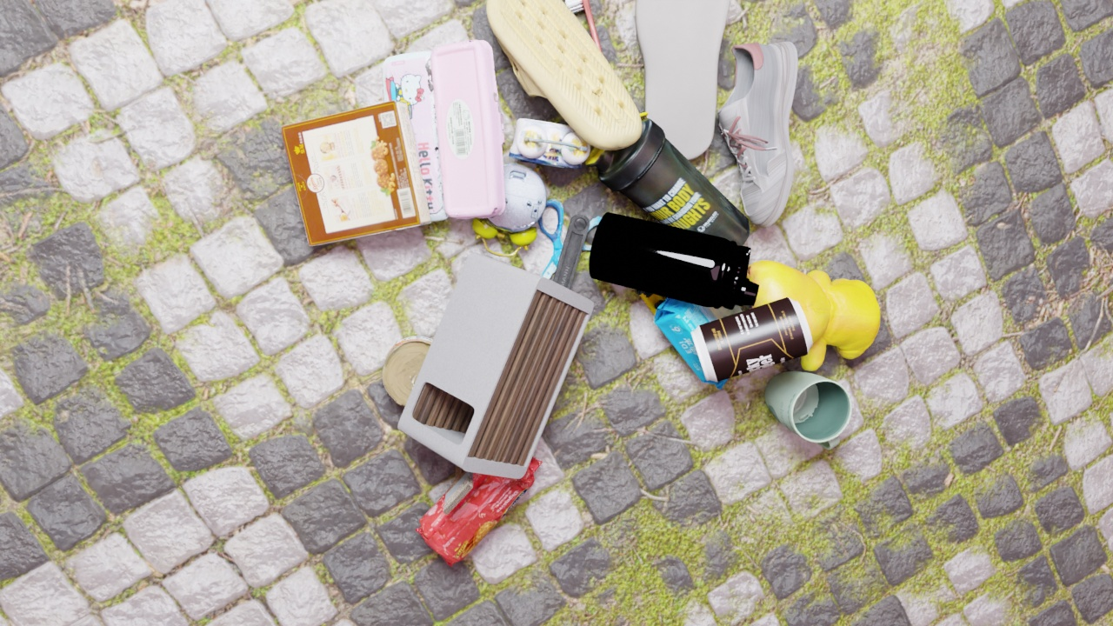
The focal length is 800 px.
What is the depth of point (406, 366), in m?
0.972
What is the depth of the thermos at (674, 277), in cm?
96.8
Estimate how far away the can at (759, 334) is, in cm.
94.6
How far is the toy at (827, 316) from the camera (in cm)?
102.9
